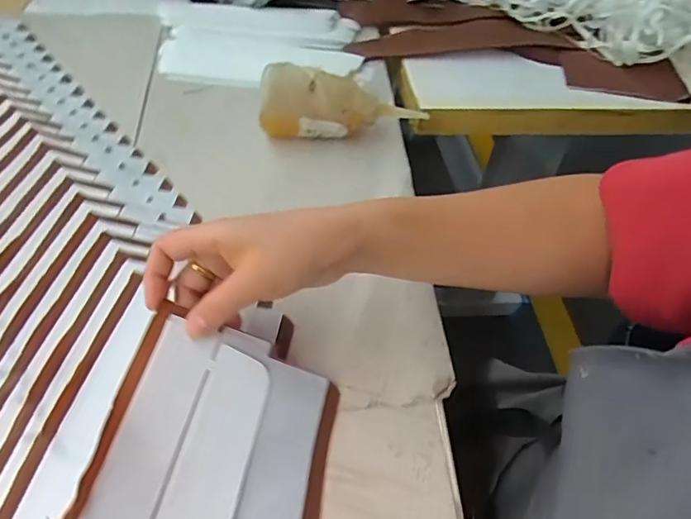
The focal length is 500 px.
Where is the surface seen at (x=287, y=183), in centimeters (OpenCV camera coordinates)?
(-5.6, -7.3, 48.2)

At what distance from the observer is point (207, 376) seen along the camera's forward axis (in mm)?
294

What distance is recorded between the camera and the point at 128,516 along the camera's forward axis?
0.779 feet

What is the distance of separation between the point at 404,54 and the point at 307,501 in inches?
20.66

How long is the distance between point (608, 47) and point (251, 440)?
0.65m

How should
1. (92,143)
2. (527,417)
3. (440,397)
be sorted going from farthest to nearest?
(92,143), (527,417), (440,397)

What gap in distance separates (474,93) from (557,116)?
13.5cm

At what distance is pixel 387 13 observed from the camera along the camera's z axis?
2.289 ft

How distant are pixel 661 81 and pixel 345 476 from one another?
65.7 cm

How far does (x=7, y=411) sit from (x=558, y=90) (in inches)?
26.96

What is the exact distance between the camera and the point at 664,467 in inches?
6.94

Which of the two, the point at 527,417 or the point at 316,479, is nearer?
the point at 316,479

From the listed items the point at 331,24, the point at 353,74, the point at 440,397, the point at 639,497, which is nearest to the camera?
the point at 639,497

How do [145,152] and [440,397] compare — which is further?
[145,152]

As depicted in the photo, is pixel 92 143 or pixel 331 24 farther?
pixel 331 24

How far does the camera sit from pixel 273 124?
1.602 feet

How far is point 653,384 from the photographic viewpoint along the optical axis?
0.622 ft

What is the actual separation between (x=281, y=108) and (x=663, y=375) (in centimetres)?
39.3

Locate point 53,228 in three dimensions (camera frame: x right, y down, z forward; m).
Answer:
(-0.230, -0.024, 0.394)

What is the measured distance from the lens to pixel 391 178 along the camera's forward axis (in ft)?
1.57

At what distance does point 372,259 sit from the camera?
12.50 inches

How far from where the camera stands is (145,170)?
1.492ft

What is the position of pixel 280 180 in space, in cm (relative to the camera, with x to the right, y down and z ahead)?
(-6.2, -7.6, 48.3)
